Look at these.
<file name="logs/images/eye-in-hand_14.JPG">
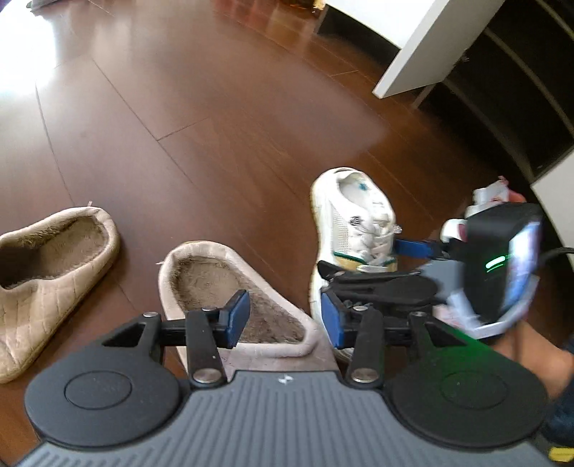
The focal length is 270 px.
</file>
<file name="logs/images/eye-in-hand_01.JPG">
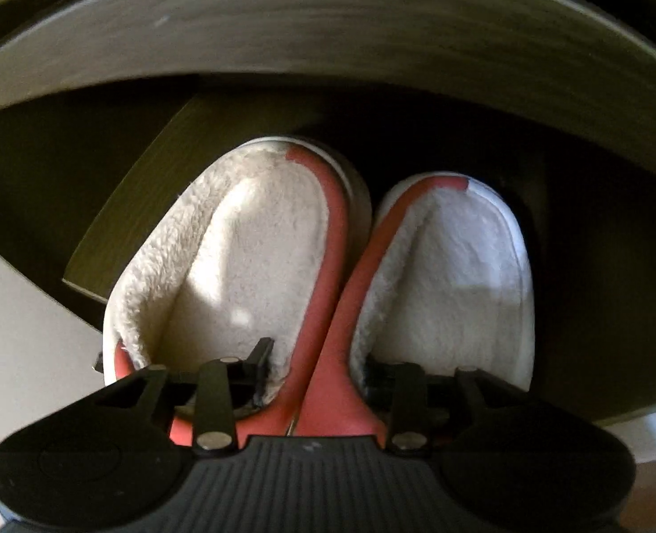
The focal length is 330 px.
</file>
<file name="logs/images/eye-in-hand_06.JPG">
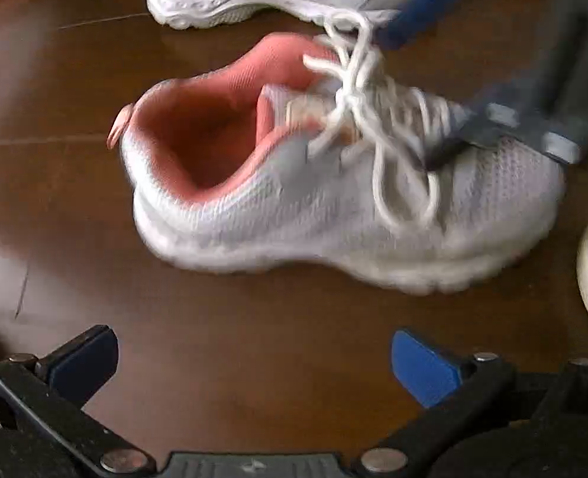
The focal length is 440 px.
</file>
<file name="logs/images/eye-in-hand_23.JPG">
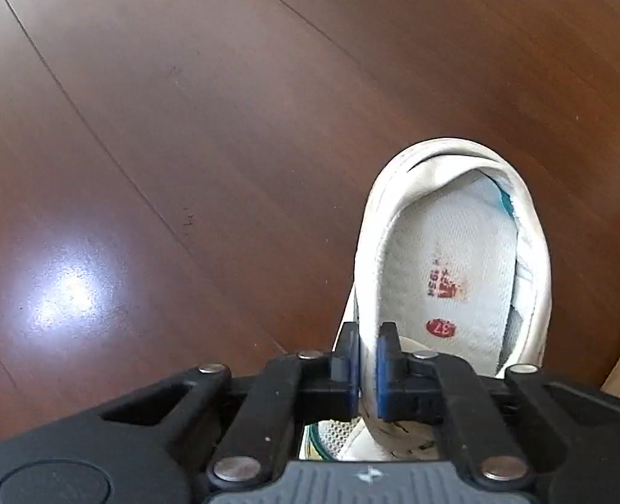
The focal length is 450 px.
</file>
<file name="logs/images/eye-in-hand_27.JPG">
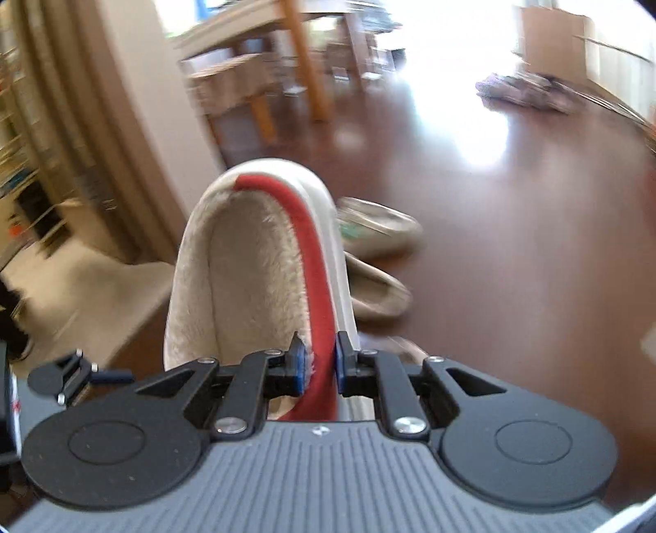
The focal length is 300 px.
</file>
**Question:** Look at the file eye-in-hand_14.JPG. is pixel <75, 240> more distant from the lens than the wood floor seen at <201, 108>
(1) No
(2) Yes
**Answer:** (1)

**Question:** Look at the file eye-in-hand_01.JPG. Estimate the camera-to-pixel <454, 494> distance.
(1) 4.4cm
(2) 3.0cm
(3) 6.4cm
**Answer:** (1)

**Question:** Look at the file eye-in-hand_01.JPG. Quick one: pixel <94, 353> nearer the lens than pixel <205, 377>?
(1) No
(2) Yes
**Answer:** (1)

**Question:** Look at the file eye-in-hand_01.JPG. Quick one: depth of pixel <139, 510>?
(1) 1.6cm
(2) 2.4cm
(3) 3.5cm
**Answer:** (3)

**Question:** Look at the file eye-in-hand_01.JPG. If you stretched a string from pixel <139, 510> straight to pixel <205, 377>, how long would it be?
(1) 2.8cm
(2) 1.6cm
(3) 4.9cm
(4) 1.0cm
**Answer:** (3)

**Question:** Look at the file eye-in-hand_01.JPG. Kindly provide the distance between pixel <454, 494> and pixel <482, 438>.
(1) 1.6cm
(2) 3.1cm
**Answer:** (1)

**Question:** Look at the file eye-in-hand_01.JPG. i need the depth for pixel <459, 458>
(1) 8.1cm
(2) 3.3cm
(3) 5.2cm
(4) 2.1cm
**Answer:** (3)

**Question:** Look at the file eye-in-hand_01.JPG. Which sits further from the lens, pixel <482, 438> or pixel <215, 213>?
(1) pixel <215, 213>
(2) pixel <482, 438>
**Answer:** (1)

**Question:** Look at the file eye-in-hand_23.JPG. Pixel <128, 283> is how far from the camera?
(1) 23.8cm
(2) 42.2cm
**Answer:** (1)

